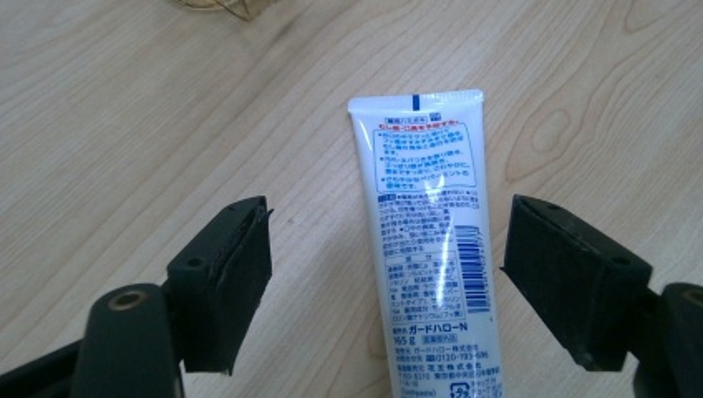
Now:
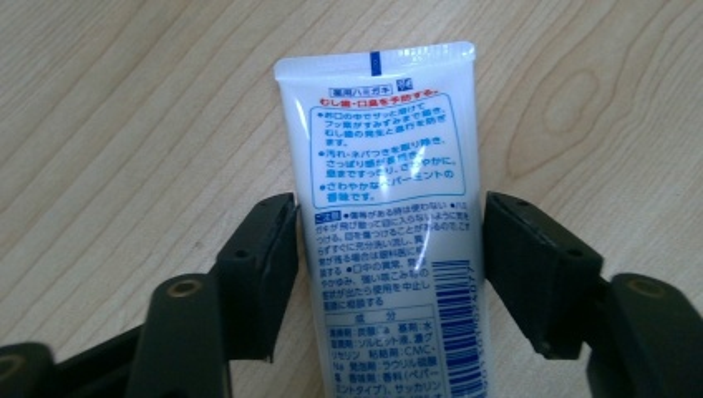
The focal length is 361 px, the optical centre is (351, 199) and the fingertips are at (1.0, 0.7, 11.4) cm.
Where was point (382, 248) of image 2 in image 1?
[422, 217]
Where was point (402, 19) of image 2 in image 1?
[433, 73]
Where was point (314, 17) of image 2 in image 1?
[373, 71]
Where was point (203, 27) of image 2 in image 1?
[298, 76]
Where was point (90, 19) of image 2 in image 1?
[224, 70]
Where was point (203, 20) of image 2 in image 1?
[298, 72]
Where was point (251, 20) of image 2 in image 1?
[330, 72]
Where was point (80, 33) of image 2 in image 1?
[217, 79]
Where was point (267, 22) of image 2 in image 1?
[342, 74]
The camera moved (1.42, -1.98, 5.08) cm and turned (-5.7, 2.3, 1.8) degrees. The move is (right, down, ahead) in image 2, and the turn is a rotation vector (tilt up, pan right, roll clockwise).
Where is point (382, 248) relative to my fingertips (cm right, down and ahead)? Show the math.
Match in image 1: (422, 217)
Lens distortion: small
With the camera's turn undone = (422, 217) rotated by (5.7, -2.3, -1.8) degrees = (407, 179)
Disparity in y = 179 - 248 = -69 px
Pixels from centre = 179 - 199 = -20 px
Depth = (focal length · move down - pixels from centre · move ahead) / disparity = (361 · (-1.98) - (-20) · 5.08) / (-69) = (-714.78 - (-101.6)) / (-69) = -613.18 / (-69) = 8.9 cm
Right of the camera = (x - centre x) · depth / focal length = (382 - 351) · 8.9 / 361 = 0.8 cm
Down from the camera = (y - centre y) · depth / focal length = (248 - 199) · 8.9 / 361 = 1.2 cm
Offset = (right, down, depth) - fingertips = (0.8, 1.2, 8.9) - (1.0, 0.7, 11.4) = (-0.2, 0.5, -2.5) cm
Is that point where the fingertips would close? maybe
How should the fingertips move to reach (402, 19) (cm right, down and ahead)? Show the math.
Match in image 1: (433, 73)
Lens distortion: small, but the shift is too small to rely on once the turn is undone
Depth by eye ≈ 11.9 cm
Right of the camera = (x - centre x) · depth / focal length = (402 - 351) · 11.9 / 361 = 1.7 cm
Down from the camera = (y - centre y) · depth / focal length = (19 - 199) · 11.9 / 361 = -5.9 cm
Offset = (right, down, depth) - fingertips = (1.7, -5.9, 11.9) - (1.0, 0.7, 11.4) = (0.7, -6.6, 0.5) cm
Is that point where the fingertips would close? no
